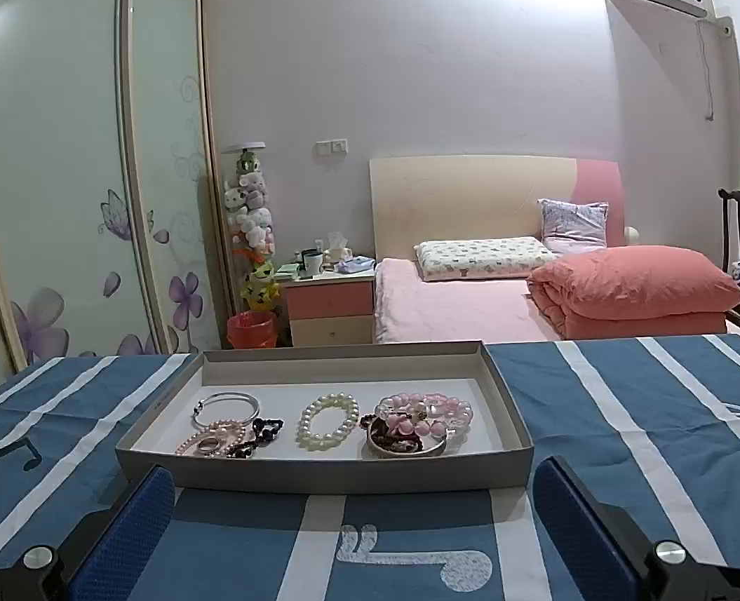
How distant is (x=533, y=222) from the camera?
7.481 feet

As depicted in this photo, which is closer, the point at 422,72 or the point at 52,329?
the point at 52,329

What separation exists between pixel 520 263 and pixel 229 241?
5.281 feet

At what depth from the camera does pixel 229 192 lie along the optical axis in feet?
7.042

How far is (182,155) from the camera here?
1937 mm

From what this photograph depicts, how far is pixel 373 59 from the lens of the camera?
2157mm

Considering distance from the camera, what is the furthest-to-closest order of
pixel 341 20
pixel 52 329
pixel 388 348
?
pixel 341 20, pixel 52 329, pixel 388 348

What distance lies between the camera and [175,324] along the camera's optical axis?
180.4 centimetres

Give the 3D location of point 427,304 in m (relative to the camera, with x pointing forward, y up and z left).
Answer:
(1.685, -0.012, -0.224)

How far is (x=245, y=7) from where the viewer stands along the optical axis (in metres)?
2.062

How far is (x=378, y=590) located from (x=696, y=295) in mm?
1403

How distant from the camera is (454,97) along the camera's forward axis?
2199 millimetres

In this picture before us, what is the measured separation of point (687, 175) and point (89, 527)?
3183 millimetres

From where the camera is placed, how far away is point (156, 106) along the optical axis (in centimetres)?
165.1

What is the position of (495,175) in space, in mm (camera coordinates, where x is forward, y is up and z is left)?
(2246, 693, -688)

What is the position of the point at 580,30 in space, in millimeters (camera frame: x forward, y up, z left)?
(2031, 1672, -1281)

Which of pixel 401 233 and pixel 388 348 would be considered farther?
pixel 401 233

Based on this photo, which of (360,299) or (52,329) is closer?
(52,329)

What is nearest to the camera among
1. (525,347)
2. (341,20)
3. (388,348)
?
(388,348)

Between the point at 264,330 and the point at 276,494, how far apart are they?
1.885 metres

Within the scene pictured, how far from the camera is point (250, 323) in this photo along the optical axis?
222.3 cm

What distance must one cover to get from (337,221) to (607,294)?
1581 mm

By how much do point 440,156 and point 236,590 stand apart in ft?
7.651
